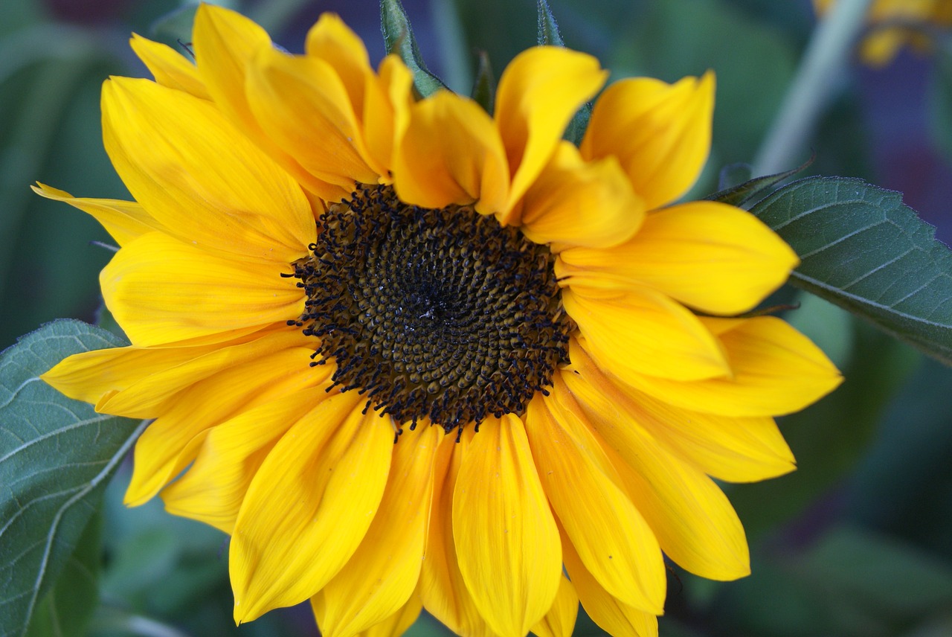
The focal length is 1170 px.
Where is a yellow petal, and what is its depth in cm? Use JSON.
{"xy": [157, 370], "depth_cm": 21.4}
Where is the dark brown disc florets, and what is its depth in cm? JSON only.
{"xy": [432, 309], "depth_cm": 23.5}
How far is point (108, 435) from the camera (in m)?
0.23
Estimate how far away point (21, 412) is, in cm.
22.3
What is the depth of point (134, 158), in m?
0.20
